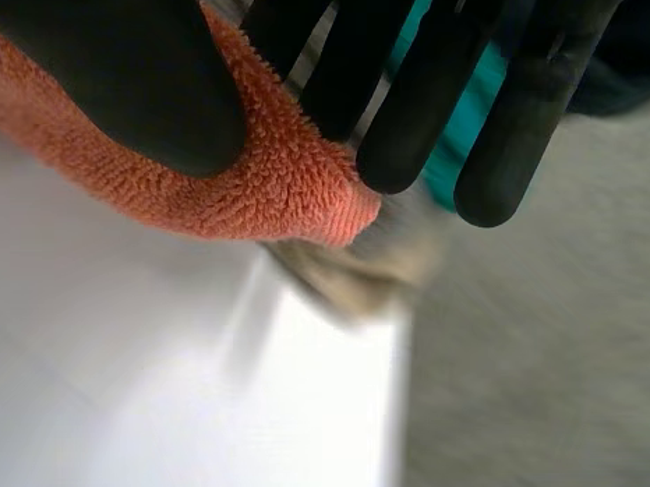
Looking at this photo, what's the depth of the point at (546, 310)?
=> Looks like 32.1 in.
Give me the range from the camera to the point at (421, 458).
=> 43.8 in or so.
What's the spatial distance between the point at (515, 341) and the point at (622, 200)?
=> They're about 11.2 in apart.
What's the depth to the point at (515, 341)?
=> Looks like 34.0 in.
